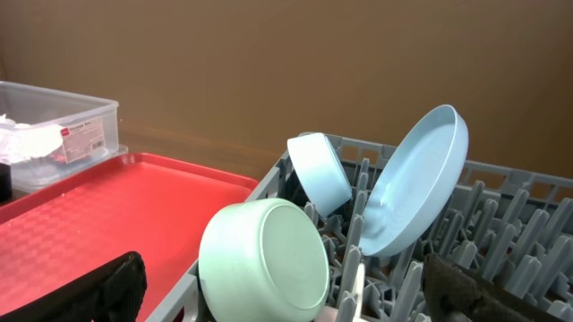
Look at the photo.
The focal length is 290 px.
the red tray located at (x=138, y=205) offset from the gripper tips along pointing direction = 29.0cm
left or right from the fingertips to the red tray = Left
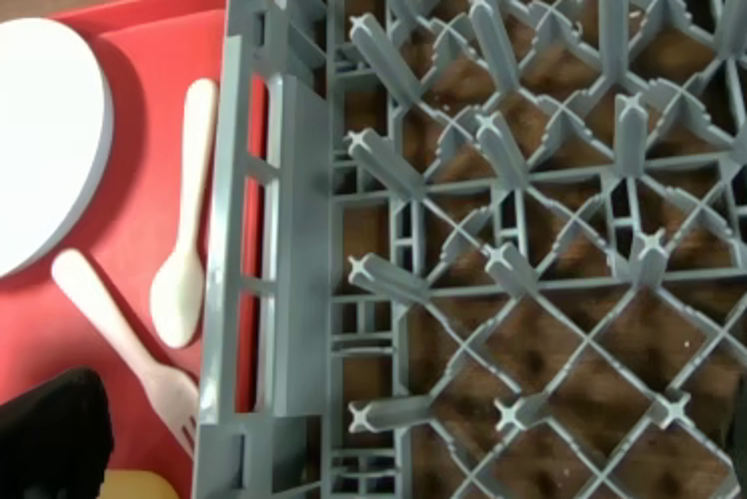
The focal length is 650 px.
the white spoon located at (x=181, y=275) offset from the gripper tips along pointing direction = 22.9cm
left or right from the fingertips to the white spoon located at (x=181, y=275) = Left
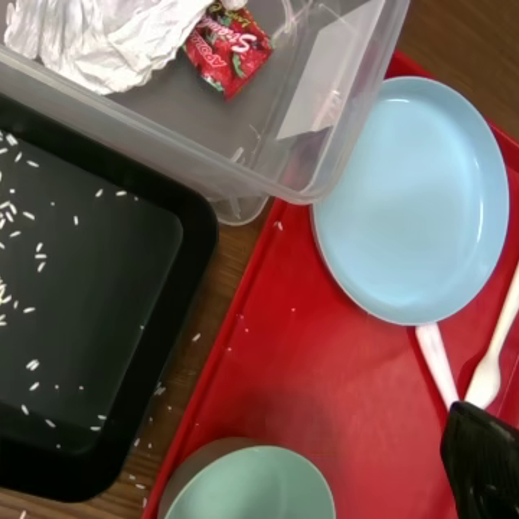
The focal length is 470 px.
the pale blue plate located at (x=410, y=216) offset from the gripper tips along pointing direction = 27.6cm
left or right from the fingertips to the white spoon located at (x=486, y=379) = Right
